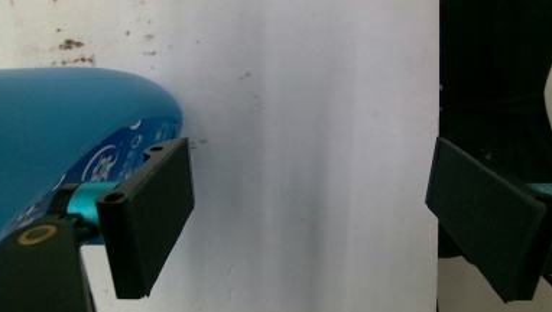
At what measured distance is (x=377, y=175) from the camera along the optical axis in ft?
0.660

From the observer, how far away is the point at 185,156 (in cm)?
10.6

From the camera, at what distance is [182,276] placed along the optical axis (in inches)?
8.86

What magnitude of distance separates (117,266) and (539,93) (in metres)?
0.361

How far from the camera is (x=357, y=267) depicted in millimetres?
212

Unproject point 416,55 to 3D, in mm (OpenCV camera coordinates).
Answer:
(86, -62, 188)

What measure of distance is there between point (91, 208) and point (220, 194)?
0.137m

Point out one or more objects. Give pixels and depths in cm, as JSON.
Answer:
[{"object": "blue bottle", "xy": [48, 142], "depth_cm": 10.6}]

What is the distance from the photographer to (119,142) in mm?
143

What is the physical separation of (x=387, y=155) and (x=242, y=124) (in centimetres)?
9.6

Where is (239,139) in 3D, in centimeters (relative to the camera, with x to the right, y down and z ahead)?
(-2.4, -1.1, 20.6)

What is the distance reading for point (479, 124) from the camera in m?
0.314

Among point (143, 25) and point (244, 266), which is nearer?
point (143, 25)

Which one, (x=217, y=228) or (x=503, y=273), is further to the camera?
(x=217, y=228)

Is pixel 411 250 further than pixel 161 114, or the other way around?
pixel 411 250

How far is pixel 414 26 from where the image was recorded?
0.608 ft

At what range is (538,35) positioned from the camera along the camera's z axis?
0.275 metres

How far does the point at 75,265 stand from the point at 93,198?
2.5cm
